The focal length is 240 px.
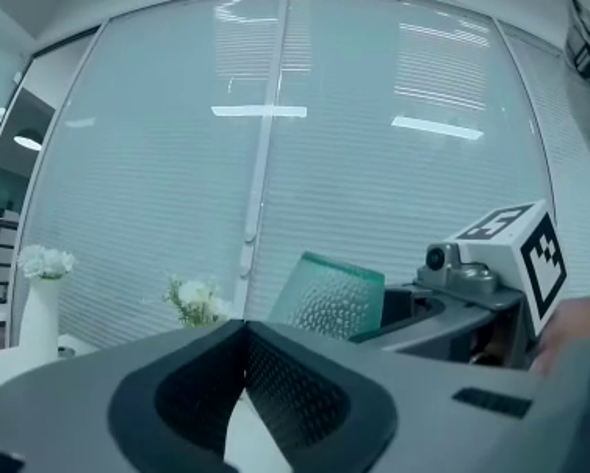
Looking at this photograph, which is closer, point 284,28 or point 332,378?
point 332,378

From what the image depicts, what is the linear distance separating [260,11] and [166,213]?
994 millimetres

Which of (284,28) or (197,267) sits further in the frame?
(284,28)

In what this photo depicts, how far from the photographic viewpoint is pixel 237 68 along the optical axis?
0.74 metres

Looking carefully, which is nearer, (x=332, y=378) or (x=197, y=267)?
(x=332, y=378)

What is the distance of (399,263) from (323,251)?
223mm

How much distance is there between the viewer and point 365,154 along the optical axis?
2.313ft

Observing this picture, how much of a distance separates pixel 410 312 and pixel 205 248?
60.2 centimetres

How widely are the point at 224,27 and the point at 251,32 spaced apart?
0.465 feet

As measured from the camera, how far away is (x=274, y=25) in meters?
0.77

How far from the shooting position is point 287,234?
26.60 inches

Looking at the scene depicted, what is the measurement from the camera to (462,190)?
69.5cm

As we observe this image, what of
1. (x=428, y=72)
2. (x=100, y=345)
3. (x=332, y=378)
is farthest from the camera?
(x=428, y=72)

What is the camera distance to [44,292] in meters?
0.33

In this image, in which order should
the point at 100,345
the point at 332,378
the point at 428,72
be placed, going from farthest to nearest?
the point at 428,72, the point at 100,345, the point at 332,378

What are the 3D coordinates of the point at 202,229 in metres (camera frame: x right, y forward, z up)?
(-0.277, 0.674, 0.018)

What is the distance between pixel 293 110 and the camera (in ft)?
2.37

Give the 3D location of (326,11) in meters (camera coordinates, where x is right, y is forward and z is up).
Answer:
(0.187, 0.782, 0.967)

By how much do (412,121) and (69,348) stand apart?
50.43 inches

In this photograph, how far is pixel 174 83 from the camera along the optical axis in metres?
0.74

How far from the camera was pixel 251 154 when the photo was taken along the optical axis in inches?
27.66

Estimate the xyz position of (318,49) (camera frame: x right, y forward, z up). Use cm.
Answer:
(12.0, 75.4, 70.8)

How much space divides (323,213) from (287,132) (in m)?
0.29
